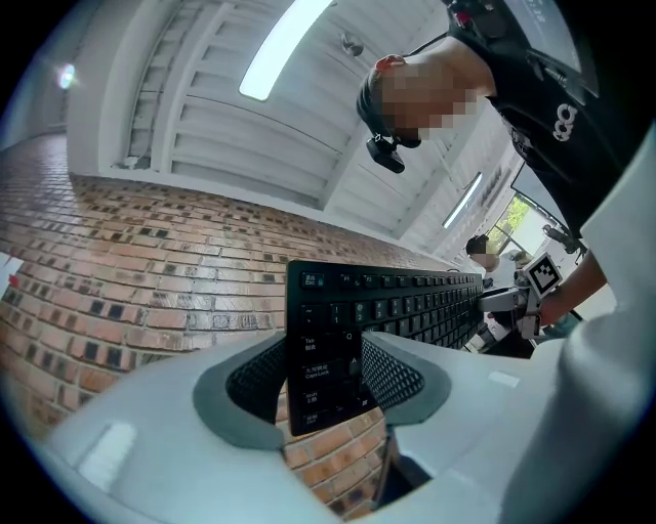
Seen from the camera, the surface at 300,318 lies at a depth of 0.3 feet.
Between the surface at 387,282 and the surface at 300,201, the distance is 5.6 feet.
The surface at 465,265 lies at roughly 16.0 feet from the camera.
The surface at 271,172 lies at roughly 4.3 feet from the camera.
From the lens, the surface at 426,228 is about 9.9 feet away.
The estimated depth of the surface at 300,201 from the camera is 5.4 feet.
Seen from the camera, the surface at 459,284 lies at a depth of 0.5 feet.
